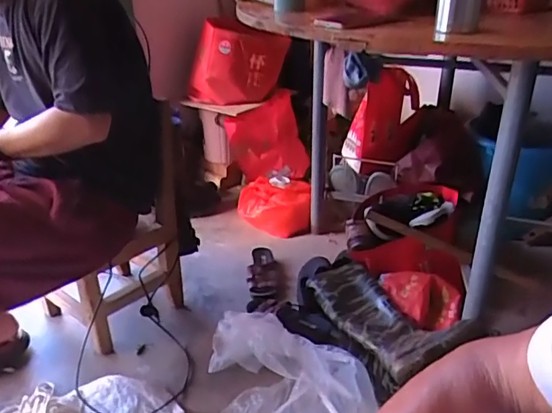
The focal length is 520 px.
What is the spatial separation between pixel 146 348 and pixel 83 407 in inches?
8.65

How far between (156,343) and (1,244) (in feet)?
1.660

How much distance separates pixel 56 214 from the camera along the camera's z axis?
957 mm

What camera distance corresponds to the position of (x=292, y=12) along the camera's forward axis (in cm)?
98.5

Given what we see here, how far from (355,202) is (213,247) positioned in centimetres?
50.4

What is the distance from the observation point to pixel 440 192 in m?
1.581

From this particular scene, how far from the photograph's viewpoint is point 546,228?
162.7 cm

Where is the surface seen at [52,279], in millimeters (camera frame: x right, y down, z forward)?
(-457, 149, 1061)

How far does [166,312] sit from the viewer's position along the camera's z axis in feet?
4.530

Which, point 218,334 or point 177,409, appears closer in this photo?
point 177,409

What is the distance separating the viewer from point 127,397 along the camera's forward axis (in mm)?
1121

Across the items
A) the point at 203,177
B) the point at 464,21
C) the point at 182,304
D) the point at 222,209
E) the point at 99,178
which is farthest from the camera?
the point at 203,177

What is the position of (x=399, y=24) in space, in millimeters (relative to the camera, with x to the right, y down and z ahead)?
(201, -297, 845)

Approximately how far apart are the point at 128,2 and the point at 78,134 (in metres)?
0.991

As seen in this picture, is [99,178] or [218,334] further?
[218,334]

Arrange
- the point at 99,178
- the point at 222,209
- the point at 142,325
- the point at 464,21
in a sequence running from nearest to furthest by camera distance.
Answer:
1. the point at 464,21
2. the point at 99,178
3. the point at 142,325
4. the point at 222,209

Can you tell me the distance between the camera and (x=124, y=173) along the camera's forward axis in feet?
3.609

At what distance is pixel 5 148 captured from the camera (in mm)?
949

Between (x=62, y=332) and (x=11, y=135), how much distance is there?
0.664 m

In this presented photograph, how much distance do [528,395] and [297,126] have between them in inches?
69.53

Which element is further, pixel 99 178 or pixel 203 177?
pixel 203 177

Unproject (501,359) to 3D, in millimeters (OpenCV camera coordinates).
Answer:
(155, 105, 357)

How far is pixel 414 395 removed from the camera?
1.136ft
